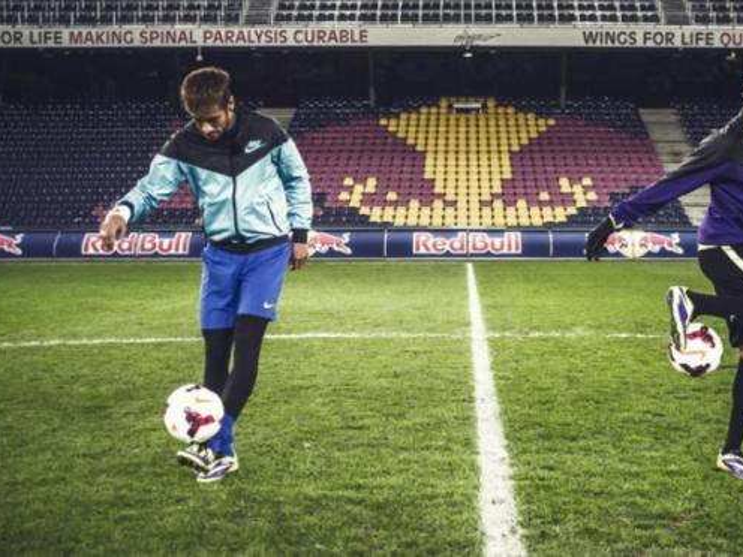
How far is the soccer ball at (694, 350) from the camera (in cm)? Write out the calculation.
Opposite edges: (668, 349), (724, 349)
True size ≈ 29.3 cm
Size in pixels = 724 - 668 = 56 px
Focal length ≈ 770 px
Distance = focal length · true size / size in pixels = 770 · 29.3 / 56 = 402.9 cm
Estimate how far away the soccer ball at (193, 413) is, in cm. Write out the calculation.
Opposite edges: (164, 414), (223, 414)
True size ≈ 27.7 cm
Size in pixels = 223 - 164 = 59 px
Distance = focal length · true size / size in pixels = 770 · 27.7 / 59 = 361.5 cm
